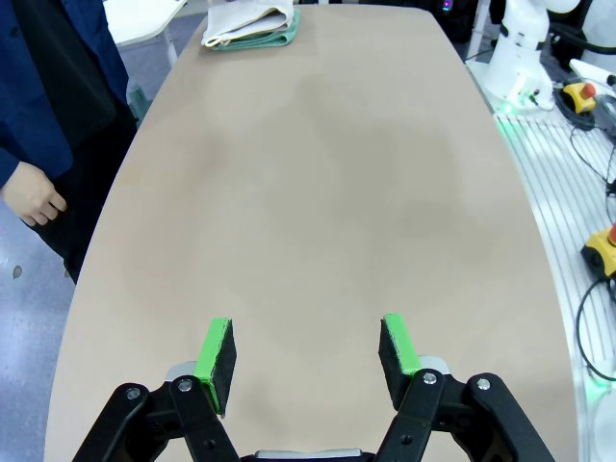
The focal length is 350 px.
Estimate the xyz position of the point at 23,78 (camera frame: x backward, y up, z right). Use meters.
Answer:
(-0.380, 0.254, -0.451)

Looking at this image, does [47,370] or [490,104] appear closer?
[490,104]

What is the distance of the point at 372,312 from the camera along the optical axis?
1.146ft

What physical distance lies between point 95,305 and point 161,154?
0.807 ft

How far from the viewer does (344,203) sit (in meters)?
0.423

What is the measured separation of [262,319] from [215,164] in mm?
236

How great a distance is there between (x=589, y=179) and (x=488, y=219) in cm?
48.9

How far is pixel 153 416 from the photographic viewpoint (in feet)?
0.287

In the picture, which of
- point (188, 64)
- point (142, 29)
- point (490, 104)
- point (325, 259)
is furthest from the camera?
point (142, 29)

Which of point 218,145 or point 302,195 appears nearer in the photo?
point 302,195

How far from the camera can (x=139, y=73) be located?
2.283 meters

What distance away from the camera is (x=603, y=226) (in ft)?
1.794

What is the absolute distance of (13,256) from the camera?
1.476 meters

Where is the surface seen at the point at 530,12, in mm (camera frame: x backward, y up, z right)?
(-544, 502, 501)

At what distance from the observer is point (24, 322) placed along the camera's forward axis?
4.177ft

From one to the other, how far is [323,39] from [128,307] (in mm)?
622

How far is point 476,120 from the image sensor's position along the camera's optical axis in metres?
0.502

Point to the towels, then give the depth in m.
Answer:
[248,24], 0.611 m
